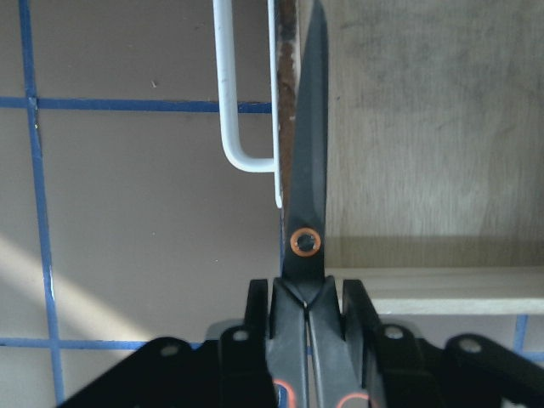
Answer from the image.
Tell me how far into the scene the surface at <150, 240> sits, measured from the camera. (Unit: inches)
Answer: The camera is 15.2 inches from the surface at <150, 240>.
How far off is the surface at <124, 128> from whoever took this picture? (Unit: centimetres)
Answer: 36.7 centimetres or so.
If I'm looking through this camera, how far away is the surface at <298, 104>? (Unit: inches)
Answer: Somewhere near 5.2 inches.
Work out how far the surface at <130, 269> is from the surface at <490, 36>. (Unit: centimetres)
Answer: Roughly 35.5 centimetres.
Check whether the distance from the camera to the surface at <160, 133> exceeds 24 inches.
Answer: nope
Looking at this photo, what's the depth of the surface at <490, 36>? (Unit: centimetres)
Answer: Somewhere near 23.0 centimetres.
